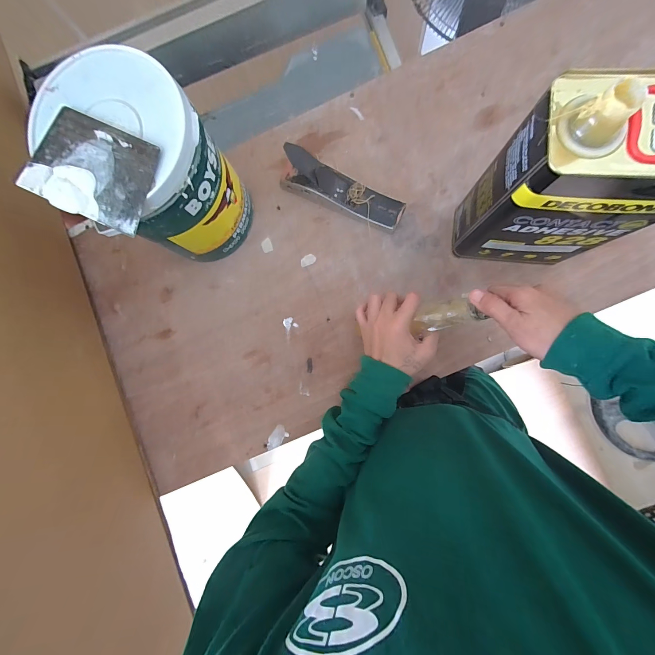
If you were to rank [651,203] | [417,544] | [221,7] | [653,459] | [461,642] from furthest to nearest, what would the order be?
[653,459], [221,7], [651,203], [417,544], [461,642]

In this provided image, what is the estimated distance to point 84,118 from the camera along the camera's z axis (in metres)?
0.311

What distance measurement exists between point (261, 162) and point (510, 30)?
451 mm

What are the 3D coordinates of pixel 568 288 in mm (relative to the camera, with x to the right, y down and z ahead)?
(375, -61, 470)

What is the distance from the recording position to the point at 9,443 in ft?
1.097

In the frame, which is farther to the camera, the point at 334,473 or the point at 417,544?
the point at 334,473

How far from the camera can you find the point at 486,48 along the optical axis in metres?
0.489

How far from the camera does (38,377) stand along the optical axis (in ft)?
1.301

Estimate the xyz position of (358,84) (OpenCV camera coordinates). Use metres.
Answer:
(0.054, -0.426, 0.531)

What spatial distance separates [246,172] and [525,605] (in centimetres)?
59.8

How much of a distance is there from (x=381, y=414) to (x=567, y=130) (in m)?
0.336

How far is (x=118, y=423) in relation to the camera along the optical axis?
0.484m

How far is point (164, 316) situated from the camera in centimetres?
52.6

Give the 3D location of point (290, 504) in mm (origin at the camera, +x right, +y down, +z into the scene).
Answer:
(-45, 214, 365)

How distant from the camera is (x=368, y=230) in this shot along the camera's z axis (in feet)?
1.634

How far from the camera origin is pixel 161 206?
32.2 centimetres

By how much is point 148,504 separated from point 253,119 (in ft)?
2.173

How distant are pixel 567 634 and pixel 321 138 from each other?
60.6cm

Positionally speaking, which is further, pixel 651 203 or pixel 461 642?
pixel 651 203

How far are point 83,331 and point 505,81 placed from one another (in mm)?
789

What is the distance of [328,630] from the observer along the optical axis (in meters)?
0.193

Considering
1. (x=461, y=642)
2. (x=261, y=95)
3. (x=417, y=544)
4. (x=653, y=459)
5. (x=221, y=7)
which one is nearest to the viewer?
(x=461, y=642)

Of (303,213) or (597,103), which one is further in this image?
(303,213)
